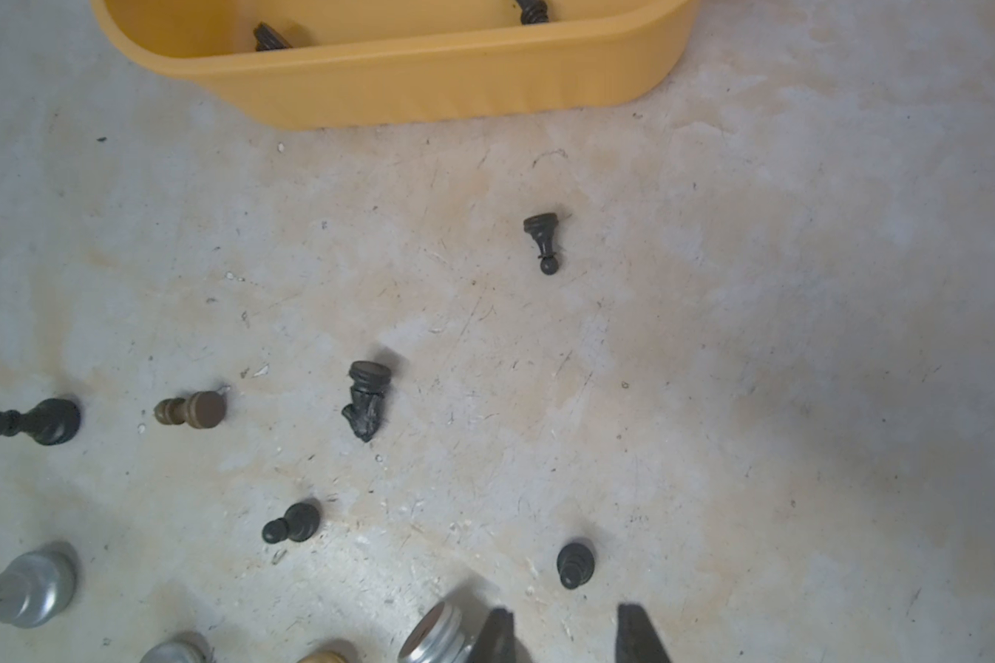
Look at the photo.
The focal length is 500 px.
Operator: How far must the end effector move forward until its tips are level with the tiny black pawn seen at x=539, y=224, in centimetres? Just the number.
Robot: 14.7
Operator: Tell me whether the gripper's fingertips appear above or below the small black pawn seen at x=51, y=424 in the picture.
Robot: below
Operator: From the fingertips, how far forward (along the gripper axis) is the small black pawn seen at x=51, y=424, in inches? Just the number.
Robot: 4.8
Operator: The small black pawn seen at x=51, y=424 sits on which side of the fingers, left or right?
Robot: left
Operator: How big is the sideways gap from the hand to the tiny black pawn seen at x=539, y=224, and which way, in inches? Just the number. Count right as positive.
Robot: -0.6
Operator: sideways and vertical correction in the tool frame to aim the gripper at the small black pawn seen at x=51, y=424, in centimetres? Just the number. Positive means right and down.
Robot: [-24.1, 5.3]
